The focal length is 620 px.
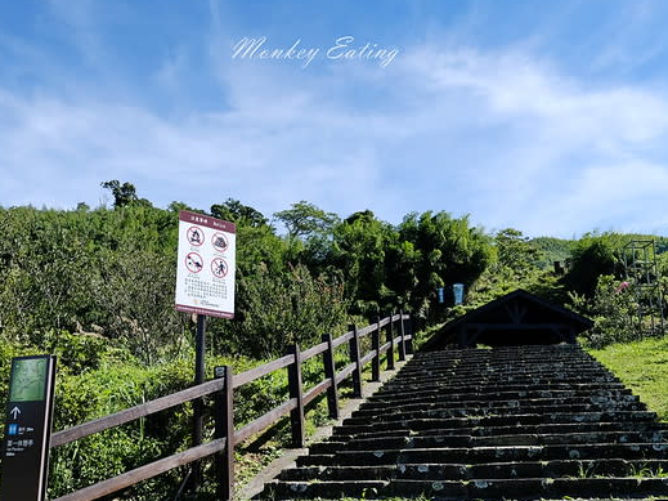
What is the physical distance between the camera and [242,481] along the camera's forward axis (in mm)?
6042

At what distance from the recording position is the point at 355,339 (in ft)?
33.4

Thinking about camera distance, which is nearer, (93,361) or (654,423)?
(654,423)

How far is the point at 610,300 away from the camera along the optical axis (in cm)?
2079

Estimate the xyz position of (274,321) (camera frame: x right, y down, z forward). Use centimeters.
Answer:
(-134, 160, 1392)

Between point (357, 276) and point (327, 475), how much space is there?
2385cm

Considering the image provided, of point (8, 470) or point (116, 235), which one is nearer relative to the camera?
point (8, 470)

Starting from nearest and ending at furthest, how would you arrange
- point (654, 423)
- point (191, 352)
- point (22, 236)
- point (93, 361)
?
point (654, 423) < point (93, 361) < point (191, 352) < point (22, 236)

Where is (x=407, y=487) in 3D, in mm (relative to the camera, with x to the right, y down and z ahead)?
(636, 2062, 5377)

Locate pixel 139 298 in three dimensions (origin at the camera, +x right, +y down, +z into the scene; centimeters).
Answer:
(-492, 121, 1560)

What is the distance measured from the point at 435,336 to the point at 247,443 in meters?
15.0

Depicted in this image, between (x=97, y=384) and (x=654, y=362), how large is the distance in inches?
475

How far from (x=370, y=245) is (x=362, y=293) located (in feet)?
8.40

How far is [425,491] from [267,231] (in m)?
33.8

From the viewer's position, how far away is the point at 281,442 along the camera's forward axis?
736 centimetres

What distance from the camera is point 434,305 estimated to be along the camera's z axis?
100 feet

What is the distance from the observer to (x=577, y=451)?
18.7 ft

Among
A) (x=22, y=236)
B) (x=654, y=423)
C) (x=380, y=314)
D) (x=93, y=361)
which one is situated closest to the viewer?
(x=654, y=423)

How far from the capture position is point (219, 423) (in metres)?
5.55

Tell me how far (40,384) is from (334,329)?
11.4 meters

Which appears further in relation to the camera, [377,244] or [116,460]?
[377,244]

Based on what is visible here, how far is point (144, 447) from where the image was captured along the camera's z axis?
5.98 meters

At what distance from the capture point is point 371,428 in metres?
7.62
